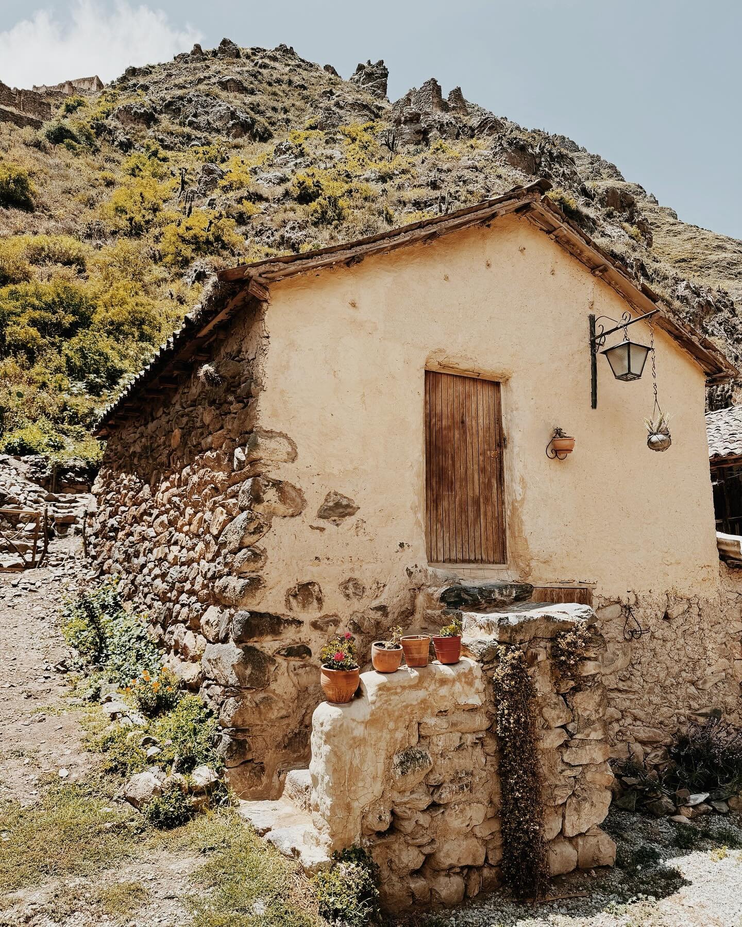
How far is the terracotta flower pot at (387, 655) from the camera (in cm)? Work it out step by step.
Opposite edges: (386, 642), (386, 673)
Real span ~ 20.5 cm
Apparent span = 673 - 642 = 31 px
Focal length ~ 590 px
Depth = focal length * real span / apparent span = 590 * 20.5 / 31 = 390.2 cm
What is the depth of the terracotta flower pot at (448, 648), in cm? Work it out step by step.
Opposite edges: (446, 636), (446, 664)
Real span ~ 19.7 cm
Apparent span = 664 - 636 = 28 px
Depth = focal length * real span / apparent span = 590 * 19.7 / 28 = 415.1 cm
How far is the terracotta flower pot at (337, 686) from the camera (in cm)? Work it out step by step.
Opposite edges: (320, 683), (359, 683)
Real span ~ 24.7 cm
Apparent span = 359 - 320 = 39 px
Depth = focal length * real span / apparent span = 590 * 24.7 / 39 = 373.7 cm
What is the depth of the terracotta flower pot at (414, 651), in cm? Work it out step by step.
Opposite edges: (415, 635), (415, 667)
Real span ~ 22.1 cm
Apparent span = 667 - 635 = 32 px
Depth = focal length * real span / apparent span = 590 * 22.1 / 32 = 407.5 cm
